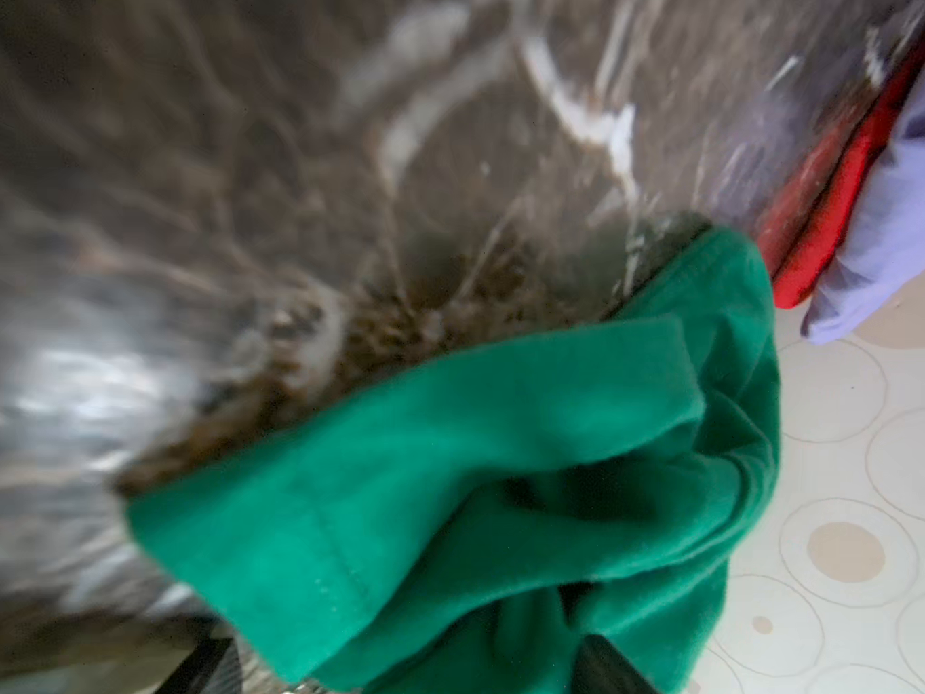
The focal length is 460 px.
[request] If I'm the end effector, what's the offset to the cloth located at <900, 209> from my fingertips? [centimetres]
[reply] 27.1 centimeters to the right, 6.4 centimeters up, 20.1 centimeters forward.
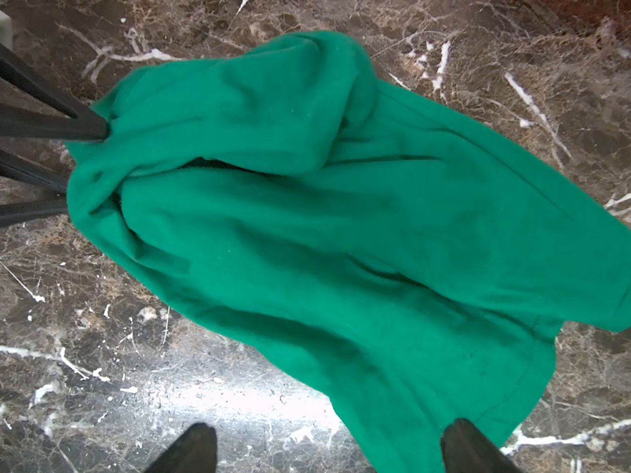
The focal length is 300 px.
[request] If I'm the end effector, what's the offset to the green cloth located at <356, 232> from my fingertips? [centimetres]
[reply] 1.9 centimeters to the right, 0.5 centimeters up, 15.7 centimeters forward.
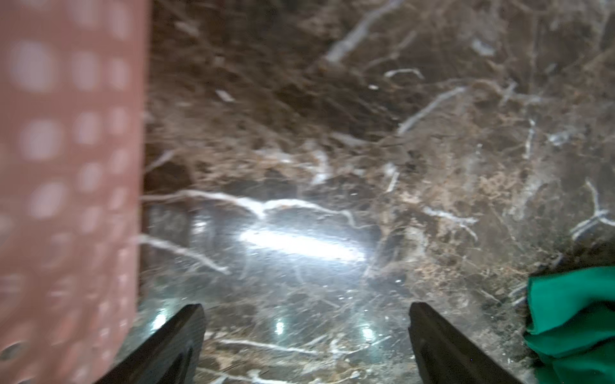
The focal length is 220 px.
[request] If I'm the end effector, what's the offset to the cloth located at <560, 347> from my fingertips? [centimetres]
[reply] 24.9 centimeters to the right, 13.3 centimeters down, 6.0 centimeters forward.
